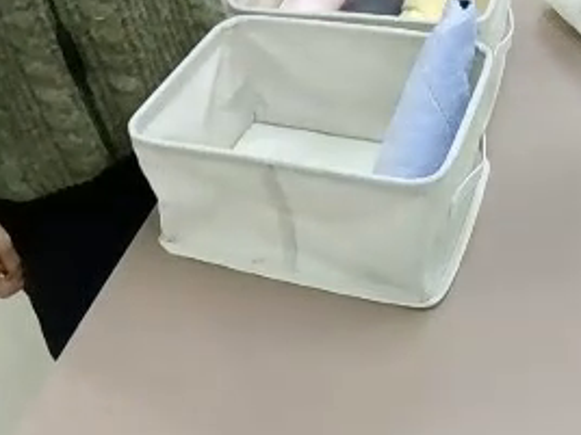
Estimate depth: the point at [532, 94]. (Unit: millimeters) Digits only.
874

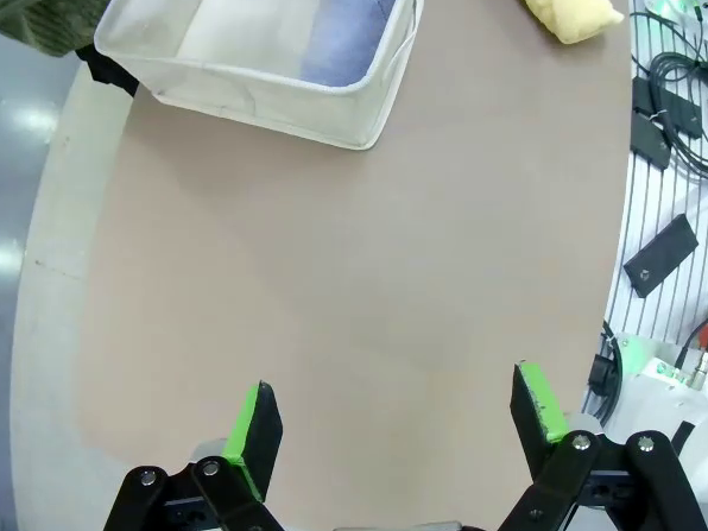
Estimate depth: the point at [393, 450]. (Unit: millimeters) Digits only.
430

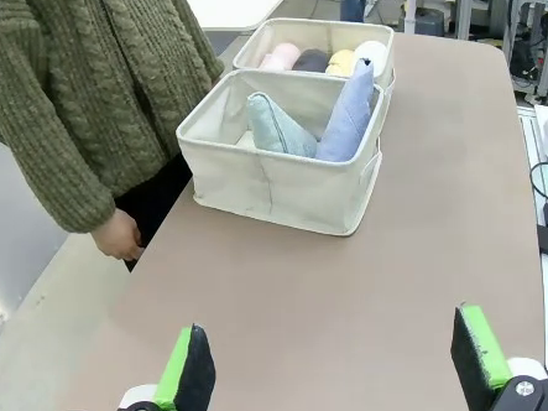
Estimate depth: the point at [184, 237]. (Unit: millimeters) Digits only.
695

